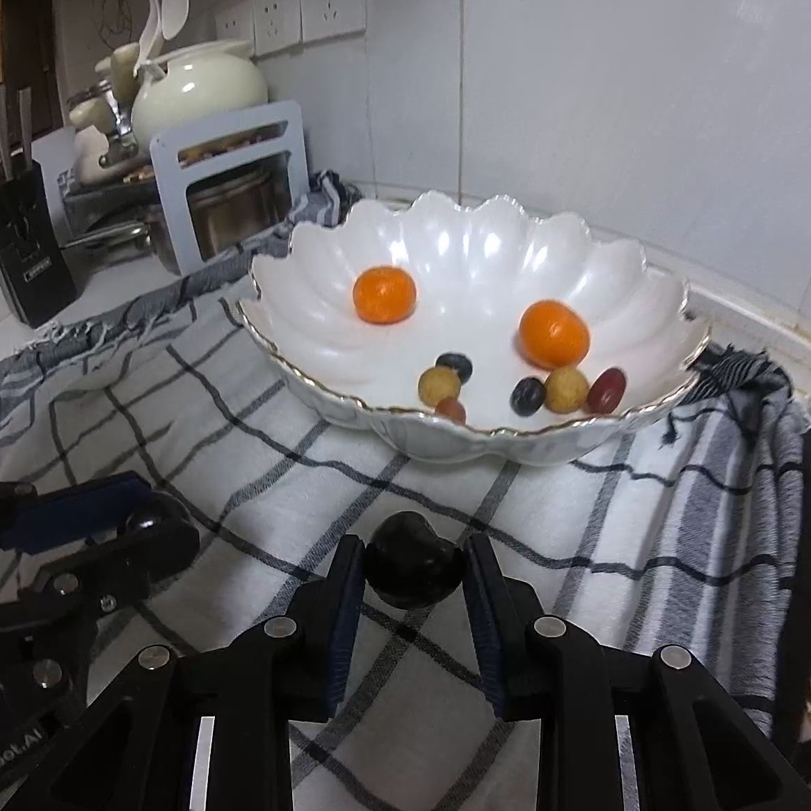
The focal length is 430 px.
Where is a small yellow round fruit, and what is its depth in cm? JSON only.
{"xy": [439, 383], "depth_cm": 23.1}
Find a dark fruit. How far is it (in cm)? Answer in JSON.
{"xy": [528, 396], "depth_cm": 22.8}
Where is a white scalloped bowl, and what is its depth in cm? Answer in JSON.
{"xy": [482, 264], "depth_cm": 33.7}
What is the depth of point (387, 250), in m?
0.330
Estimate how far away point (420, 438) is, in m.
0.167
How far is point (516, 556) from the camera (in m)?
0.185
